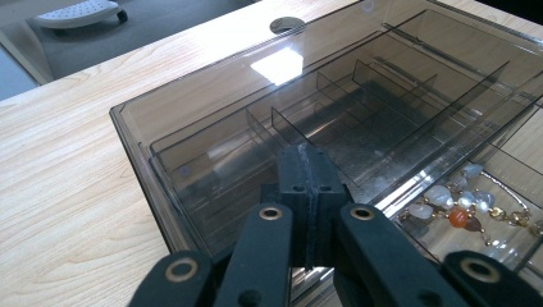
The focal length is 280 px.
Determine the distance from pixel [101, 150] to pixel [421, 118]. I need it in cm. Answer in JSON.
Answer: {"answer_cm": 29.3}
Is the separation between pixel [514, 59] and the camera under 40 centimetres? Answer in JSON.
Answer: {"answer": true}
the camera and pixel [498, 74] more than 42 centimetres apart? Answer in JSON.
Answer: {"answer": false}
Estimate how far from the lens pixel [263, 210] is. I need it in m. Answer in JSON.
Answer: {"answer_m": 0.072}
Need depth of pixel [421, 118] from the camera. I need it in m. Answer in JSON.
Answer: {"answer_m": 0.234}
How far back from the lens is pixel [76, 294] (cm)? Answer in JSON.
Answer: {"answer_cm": 19.1}
